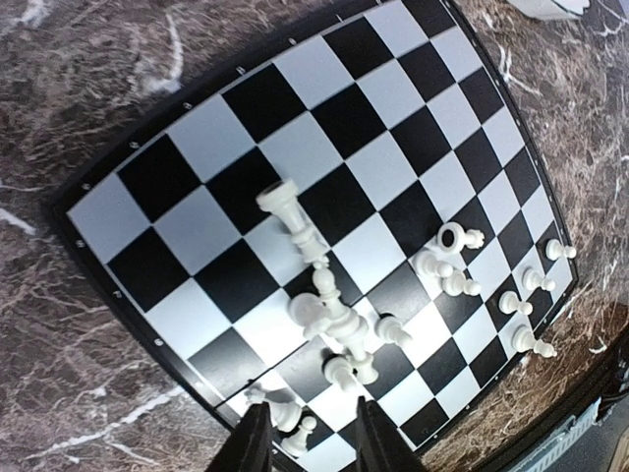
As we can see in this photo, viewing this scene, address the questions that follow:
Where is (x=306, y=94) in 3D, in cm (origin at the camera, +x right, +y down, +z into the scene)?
(0.0, -7.1, 16.0)

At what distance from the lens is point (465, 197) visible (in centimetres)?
18.8

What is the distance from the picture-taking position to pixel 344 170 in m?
0.17

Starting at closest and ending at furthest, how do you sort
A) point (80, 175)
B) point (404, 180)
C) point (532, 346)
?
point (80, 175) → point (404, 180) → point (532, 346)

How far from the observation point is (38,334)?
0.15 meters

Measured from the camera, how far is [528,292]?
211 mm

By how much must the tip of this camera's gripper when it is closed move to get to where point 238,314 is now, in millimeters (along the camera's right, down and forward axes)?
(-36, -16, 71)

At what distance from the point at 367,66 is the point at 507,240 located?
5.67 inches

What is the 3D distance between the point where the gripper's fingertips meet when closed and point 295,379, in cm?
8.5

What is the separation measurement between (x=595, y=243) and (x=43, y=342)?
0.47m

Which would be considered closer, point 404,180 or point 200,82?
point 200,82

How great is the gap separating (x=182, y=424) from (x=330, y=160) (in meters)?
0.18

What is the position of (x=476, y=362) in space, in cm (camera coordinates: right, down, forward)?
(11.8, 8.7, 20.4)

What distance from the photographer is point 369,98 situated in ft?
0.55

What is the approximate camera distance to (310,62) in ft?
0.52

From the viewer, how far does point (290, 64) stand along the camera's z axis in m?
0.16

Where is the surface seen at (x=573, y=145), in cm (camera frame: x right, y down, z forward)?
(24.8, -8.5, 23.6)

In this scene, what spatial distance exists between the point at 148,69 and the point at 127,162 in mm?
57

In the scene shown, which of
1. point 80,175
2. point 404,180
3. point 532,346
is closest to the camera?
point 80,175

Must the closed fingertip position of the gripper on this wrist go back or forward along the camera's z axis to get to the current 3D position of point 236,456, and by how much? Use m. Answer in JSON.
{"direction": "back", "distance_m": 0.029}

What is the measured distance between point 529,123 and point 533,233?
90 millimetres

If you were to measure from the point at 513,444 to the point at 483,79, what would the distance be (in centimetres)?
34.1

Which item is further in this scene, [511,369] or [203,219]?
[511,369]

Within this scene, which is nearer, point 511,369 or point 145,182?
point 145,182

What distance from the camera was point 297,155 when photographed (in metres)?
0.16

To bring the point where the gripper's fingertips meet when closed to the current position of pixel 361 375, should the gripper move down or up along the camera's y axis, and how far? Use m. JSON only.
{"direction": "down", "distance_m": 0.021}

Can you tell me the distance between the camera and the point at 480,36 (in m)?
0.20
